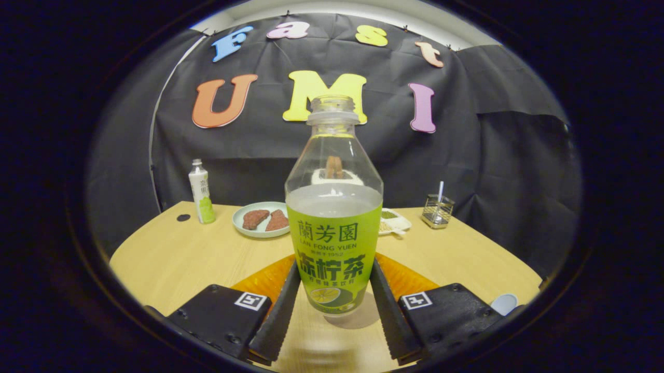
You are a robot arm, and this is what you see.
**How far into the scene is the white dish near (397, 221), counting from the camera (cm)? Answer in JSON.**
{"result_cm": 45.7}

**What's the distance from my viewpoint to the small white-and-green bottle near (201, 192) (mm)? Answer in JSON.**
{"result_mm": 341}

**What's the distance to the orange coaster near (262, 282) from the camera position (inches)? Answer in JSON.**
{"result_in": 3.6}

